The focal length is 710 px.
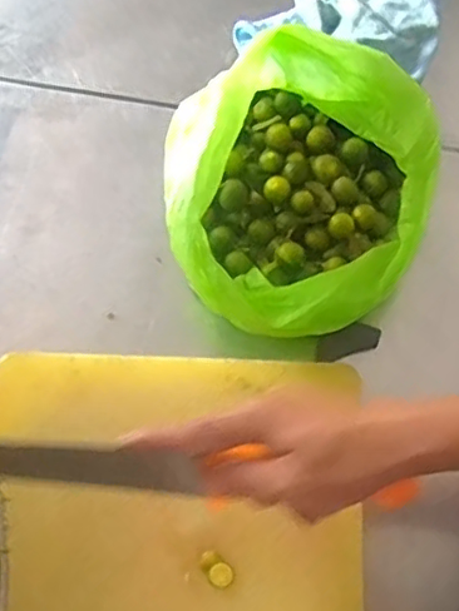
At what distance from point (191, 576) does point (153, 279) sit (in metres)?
0.253

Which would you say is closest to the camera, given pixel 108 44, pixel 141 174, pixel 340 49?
pixel 340 49

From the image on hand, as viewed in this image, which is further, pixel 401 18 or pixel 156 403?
pixel 401 18

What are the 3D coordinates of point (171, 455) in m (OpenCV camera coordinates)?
(-0.034, 0.088, 0.418)

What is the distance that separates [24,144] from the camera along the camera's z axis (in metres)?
0.694

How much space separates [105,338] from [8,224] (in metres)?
0.148

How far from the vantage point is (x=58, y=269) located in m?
0.647

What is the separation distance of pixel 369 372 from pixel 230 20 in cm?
40.6

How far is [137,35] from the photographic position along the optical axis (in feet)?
2.458

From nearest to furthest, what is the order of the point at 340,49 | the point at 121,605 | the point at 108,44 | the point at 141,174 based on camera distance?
the point at 121,605, the point at 340,49, the point at 141,174, the point at 108,44

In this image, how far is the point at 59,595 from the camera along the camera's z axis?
0.528m

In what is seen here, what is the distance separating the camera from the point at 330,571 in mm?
528

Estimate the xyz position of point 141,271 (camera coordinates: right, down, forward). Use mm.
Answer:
(-79, -31, 644)

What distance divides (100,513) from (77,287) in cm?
20.3

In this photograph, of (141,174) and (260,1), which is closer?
(141,174)

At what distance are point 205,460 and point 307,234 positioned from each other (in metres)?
0.277

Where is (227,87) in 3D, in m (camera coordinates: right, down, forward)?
(-0.001, -0.171, 0.553)

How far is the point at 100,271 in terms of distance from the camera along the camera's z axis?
646mm

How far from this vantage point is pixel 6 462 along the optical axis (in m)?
0.437

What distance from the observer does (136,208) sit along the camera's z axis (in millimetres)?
665

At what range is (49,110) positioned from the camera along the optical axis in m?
0.707

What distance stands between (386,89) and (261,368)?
26.6 centimetres

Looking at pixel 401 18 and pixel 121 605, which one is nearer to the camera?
pixel 121 605
